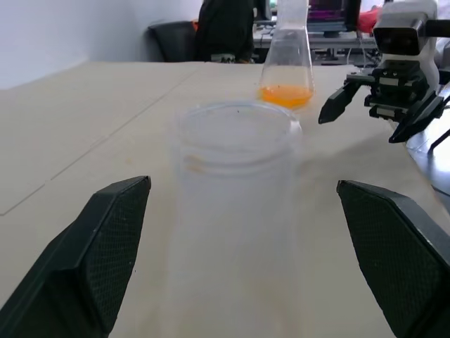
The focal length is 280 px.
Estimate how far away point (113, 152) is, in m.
0.354
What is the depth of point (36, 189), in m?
0.283
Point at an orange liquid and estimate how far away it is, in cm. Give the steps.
Location: (285, 95)
Edges: (260, 97), (311, 97)
Size in pixels = 311 − 260 = 51 px
Real size ≈ 8.1 cm
Depth = focal length × real size ÷ size in pixels = 280 × 8.1 ÷ 51 = 44.5 cm
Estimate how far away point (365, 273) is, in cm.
8.1
